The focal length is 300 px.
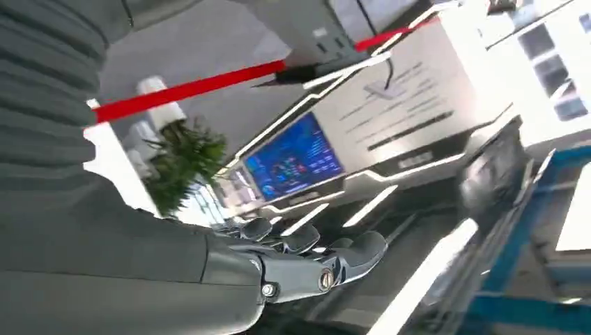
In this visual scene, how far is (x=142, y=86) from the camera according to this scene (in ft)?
8.530

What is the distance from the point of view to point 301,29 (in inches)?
42.75

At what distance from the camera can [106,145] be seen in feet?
7.390

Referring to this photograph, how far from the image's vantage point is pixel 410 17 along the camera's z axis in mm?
4862

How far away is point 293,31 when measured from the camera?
109.5 cm
